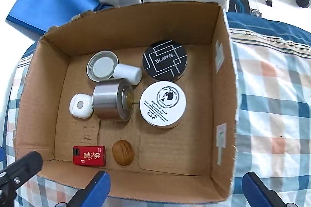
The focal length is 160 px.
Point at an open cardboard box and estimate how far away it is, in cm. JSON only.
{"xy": [224, 96], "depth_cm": 19.3}
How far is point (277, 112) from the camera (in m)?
0.255
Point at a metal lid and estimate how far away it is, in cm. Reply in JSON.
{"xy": [102, 69], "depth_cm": 26.2}
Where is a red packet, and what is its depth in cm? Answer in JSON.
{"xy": [90, 156], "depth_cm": 25.4}
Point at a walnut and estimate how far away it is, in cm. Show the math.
Location: (123, 156)
Edge pixels: (117, 141), (129, 165)
Span in the image = sqrt((129 - 117)^2 + (165 - 141)^2) = 27 px
Actual span ≈ 4.4 cm
Distance = focal length * actual span / span in the image = 160 * 4.4 / 27 = 26.1 cm
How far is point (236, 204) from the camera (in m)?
0.240
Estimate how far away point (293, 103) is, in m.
0.253
